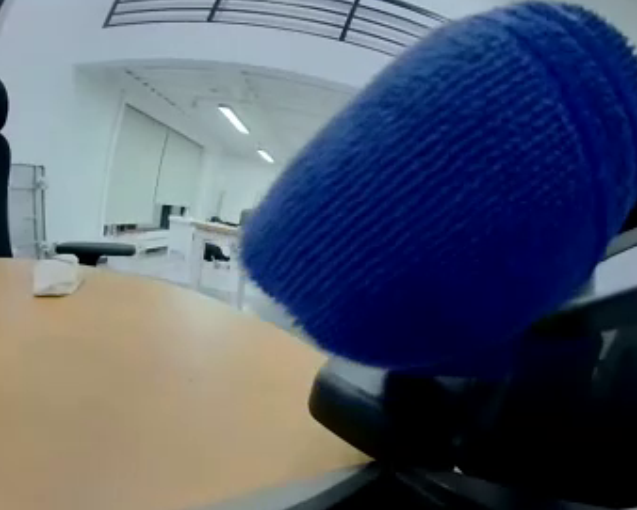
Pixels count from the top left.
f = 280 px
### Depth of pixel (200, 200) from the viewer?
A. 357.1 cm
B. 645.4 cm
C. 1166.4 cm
B

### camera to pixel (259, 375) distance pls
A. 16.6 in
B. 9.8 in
B

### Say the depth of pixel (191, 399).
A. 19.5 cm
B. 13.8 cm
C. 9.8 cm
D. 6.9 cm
A

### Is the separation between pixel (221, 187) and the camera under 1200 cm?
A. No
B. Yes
B

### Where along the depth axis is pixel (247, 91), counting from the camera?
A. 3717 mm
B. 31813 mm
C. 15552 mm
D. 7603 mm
A

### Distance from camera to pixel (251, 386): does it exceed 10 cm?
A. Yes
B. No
A

